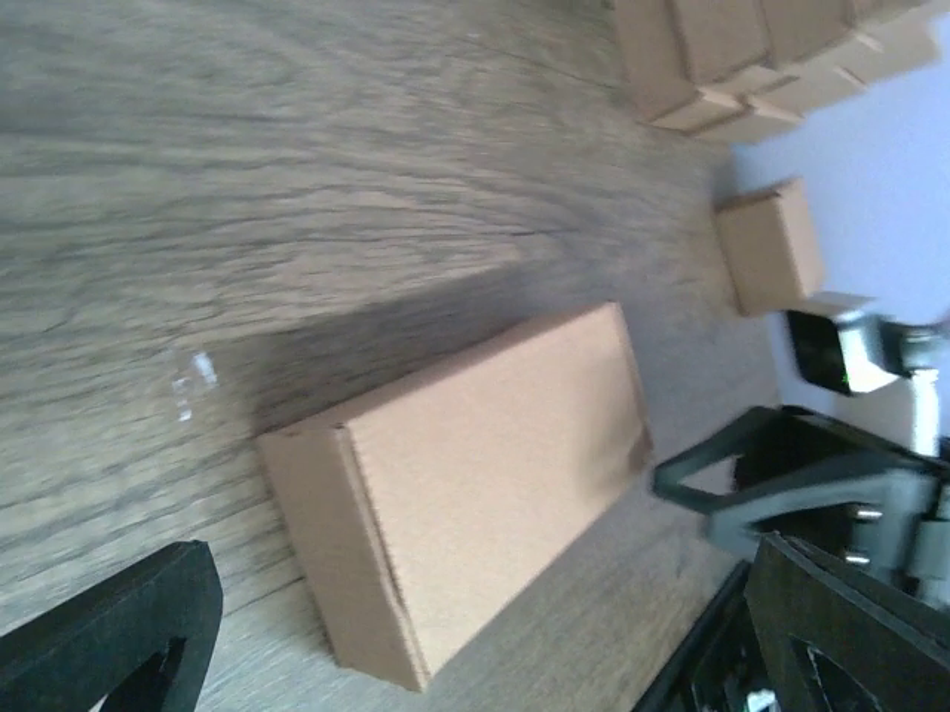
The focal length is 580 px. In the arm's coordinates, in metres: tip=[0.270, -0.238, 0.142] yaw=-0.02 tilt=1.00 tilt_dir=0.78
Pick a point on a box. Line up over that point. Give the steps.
Box: at (434, 490)
Where the gripper would land: (177, 533)
Error right in the image ≈ 0.063 m
Error up in the image ≈ 0.013 m
Image right, in the arm's axes = (cos(yaw), sin(yaw)) = (cos(-0.02), sin(-0.02)) = (1.000, -0.020)
Image up, in the arm's axes = (-sin(yaw), cos(yaw)) = (0.020, 1.000)
Move = error right × image right + error up × image up = 0.063 × (1.000, -0.020) + 0.013 × (0.020, 1.000) = (0.063, 0.012) m
New position = tip + move = (0.270, -0.238) + (0.063, 0.012) = (0.333, -0.226) m
Distance to move = √(0.063² + 0.012²) = 0.064 m
Lined up before moving (within 0.02 m)? 0.064 ≥ 0.02, so no
